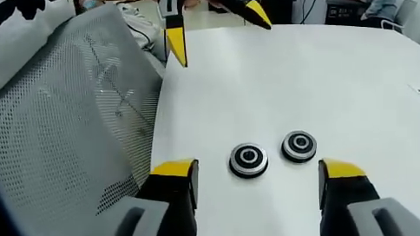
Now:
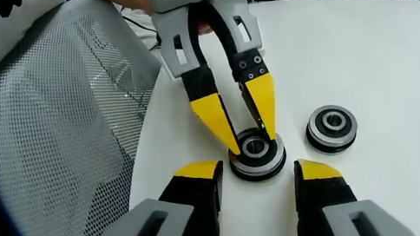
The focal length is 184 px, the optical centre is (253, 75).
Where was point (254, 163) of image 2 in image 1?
[247, 165]
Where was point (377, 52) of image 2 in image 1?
[344, 87]
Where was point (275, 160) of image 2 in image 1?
[262, 164]
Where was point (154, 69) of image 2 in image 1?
[155, 82]
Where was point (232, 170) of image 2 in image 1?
[230, 171]
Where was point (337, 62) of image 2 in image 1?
[309, 93]
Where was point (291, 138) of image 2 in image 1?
[270, 151]
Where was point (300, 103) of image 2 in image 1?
[278, 126]
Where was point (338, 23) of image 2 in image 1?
[315, 56]
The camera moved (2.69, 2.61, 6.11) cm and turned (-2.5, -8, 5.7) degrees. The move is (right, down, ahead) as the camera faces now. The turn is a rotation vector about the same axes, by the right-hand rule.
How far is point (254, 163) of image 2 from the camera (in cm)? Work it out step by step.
In image 1: (247, 165)
Lens distortion: too large to triangulate
Depth by eye ~ 11.7 cm
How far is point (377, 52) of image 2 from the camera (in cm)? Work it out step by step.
In image 1: (344, 87)
Lens distortion: too large to triangulate
Depth by eye ~ 24.8 cm
